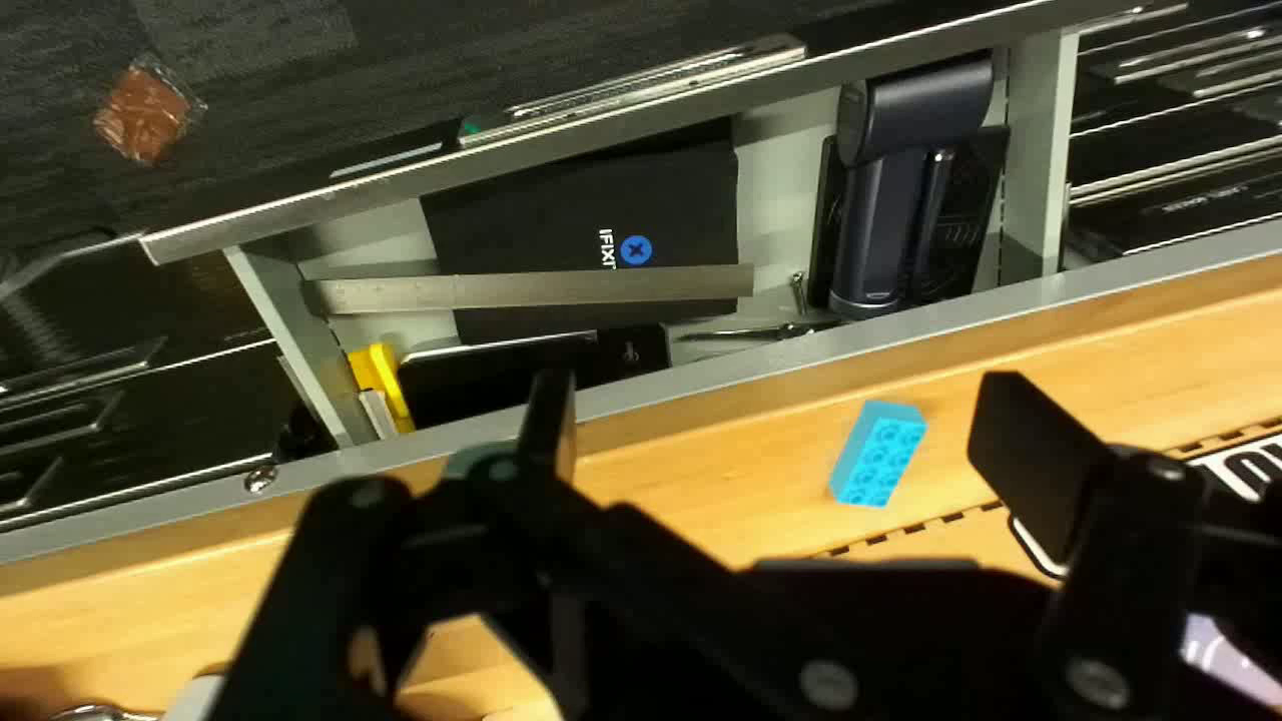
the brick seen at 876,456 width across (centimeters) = 4.0
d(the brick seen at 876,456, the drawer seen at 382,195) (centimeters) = 34.3
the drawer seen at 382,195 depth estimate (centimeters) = 44.9
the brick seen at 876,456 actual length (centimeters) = 7.3
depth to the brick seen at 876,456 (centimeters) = 45.2
